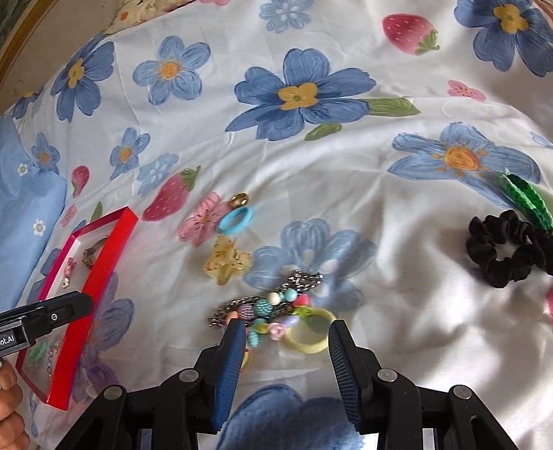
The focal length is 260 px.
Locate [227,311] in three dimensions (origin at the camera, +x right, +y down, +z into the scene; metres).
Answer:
(-0.040, 0.069, 0.202)

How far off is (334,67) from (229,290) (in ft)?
1.548

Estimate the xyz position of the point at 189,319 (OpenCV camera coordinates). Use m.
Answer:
(-0.076, 0.080, 0.208)

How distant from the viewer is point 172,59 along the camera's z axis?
46.6cm

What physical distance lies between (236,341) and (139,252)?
0.271 m

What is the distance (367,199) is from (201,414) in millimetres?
212

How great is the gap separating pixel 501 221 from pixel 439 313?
3.49 inches

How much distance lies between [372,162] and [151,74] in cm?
51.6

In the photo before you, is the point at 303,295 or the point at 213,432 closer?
the point at 213,432

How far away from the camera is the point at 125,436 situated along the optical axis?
0.152ft

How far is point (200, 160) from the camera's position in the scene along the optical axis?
1.420 feet

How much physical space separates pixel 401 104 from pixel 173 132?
1.519ft

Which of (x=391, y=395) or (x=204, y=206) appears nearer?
(x=391, y=395)

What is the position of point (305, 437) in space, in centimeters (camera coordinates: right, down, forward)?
(1.5, 11.3, 10.7)

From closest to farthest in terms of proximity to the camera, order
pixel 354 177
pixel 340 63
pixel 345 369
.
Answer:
pixel 345 369
pixel 354 177
pixel 340 63

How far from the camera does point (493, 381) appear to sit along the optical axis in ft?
0.275

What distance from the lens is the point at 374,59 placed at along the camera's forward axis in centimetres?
42.7

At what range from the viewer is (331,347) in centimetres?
10.4

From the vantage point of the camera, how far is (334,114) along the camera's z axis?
38.6cm

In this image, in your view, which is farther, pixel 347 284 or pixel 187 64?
pixel 187 64

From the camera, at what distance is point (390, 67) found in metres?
0.411

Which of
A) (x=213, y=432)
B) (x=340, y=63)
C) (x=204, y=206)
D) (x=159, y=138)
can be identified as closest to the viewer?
(x=213, y=432)

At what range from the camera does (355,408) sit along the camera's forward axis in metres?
0.063
